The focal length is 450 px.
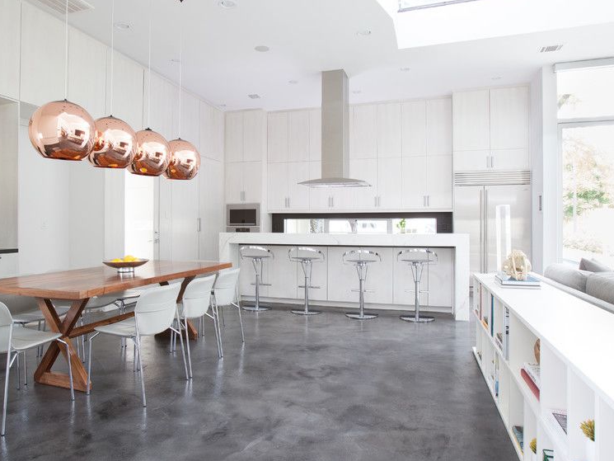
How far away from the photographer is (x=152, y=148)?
334 cm

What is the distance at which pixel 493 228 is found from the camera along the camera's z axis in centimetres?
692

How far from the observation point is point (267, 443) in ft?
7.60

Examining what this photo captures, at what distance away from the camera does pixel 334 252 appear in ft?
20.0

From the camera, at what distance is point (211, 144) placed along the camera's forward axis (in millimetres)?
7589

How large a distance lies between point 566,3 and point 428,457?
15.8ft

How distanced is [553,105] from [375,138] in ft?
8.51

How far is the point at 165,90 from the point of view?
6229 millimetres

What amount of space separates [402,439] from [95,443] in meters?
1.60

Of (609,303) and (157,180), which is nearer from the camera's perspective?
(609,303)

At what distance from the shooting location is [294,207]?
26.2ft

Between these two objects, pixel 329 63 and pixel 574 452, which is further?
pixel 329 63

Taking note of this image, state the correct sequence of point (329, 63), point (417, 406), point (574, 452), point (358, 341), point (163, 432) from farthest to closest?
1. point (329, 63)
2. point (358, 341)
3. point (417, 406)
4. point (163, 432)
5. point (574, 452)

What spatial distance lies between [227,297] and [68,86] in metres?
2.84

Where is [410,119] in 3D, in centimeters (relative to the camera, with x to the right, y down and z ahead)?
(168, -183, 748)

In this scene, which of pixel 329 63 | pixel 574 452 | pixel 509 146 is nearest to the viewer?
pixel 574 452

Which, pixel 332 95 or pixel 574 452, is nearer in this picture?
pixel 574 452

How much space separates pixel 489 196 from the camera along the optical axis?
22.8ft

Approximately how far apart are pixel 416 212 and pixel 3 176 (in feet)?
19.3

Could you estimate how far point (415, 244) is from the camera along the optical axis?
550 centimetres

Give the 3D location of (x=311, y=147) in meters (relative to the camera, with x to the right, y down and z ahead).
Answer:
(0.06, -1.48, 7.94)

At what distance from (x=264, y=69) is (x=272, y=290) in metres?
3.02

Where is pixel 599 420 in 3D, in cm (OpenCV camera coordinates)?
(72, 47, 116)
